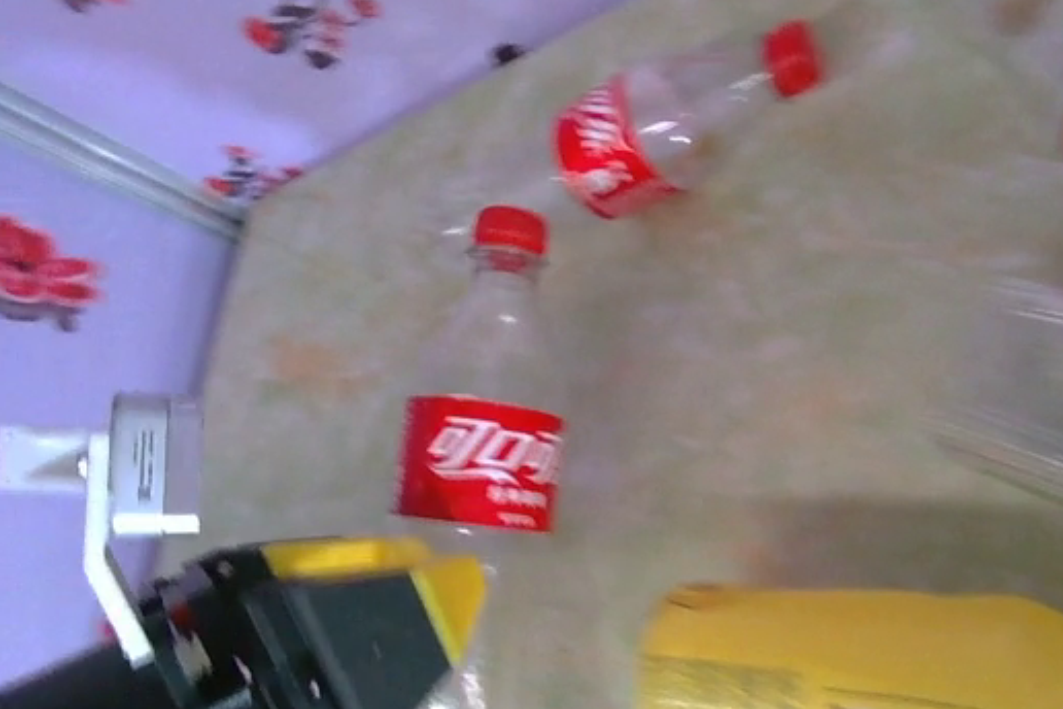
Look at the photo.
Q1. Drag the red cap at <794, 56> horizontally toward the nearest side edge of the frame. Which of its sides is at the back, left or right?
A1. Left.

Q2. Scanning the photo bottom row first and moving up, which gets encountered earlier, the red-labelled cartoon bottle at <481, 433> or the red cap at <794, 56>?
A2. The red-labelled cartoon bottle.

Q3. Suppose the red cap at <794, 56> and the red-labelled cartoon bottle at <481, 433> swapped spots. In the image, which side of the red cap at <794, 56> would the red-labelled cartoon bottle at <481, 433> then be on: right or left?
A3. Right.

